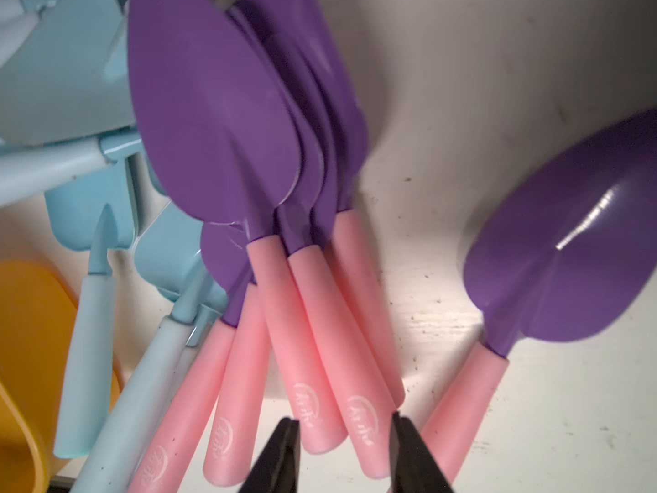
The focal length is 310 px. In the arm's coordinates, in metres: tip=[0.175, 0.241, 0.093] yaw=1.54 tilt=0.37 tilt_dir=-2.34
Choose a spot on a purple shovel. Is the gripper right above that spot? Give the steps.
Purple shovel: pixel (569, 247)
Where the gripper would land: (376, 338)
Gap right in the picture ≈ 0.083 m
Gap up in the picture ≈ 0.045 m
Picture right, in the arm's axes = (cos(yaw), sin(yaw)) = (cos(1.54), sin(1.54)) = (0.031, 1.000)
Picture up, in the arm's axes = (-sin(yaw), cos(yaw)) = (-1.000, 0.031)
Move = gap right × picture right + gap up × picture up = 0.083 × (0.031, 1.000) + 0.045 × (-1.000, 0.031) = (-0.042, 0.084) m
Target = tip + move = (0.175, 0.241) + (-0.042, 0.084) = (0.133, 0.325) m
Length of the move = √((-0.042)² + 0.084²) = 0.094 m
Lined up (within 0.02 m)? 0.094 ≥ 0.02, so no
